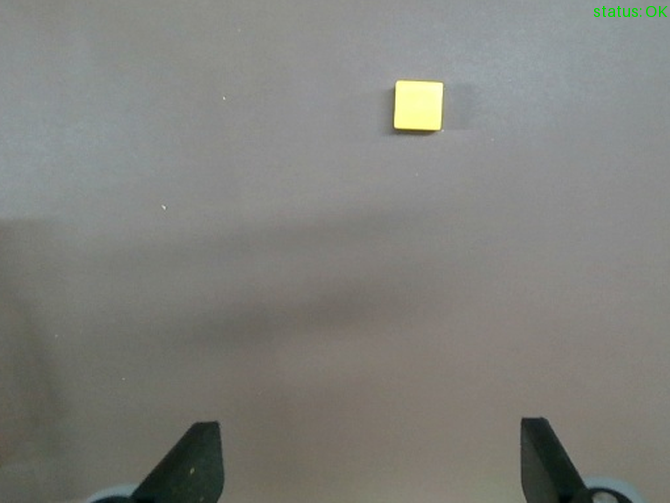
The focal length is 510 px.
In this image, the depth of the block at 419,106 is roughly 543 millimeters.
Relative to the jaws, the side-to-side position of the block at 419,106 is 30 millimeters to the right.
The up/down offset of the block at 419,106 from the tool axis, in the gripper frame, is 159 millimeters up.
